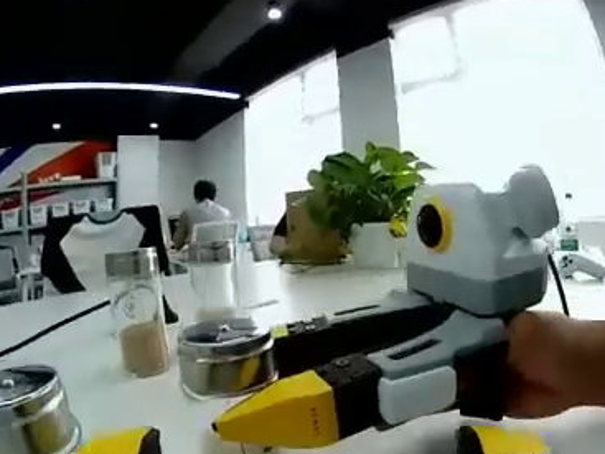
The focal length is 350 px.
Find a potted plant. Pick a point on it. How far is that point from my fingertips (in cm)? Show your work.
Where the fingertips would meet: pixel (306, 412), depth ≈ 12.4 cm
Potted plant: pixel (358, 198), depth ≈ 95.1 cm
Ahead = object depth - fingertip depth = 95.1 - 12.4 = 82.7 cm
Right of the fingertips ≈ 12.9 cm
Down from the fingertips ≈ -27.4 cm
Distance = √(ahead² + right² + down²) = √(82.7² + 12.9² + (-27.4)²) = 88.1 cm
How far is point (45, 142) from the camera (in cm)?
367.6
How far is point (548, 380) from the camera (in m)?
0.148
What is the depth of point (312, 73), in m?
3.264
